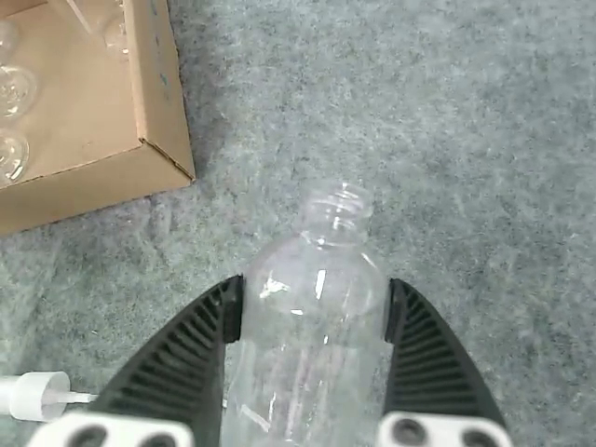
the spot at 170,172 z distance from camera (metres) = 0.227
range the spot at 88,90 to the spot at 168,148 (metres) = 0.101
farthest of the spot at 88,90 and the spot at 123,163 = spot at 88,90
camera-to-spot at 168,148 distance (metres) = 0.215
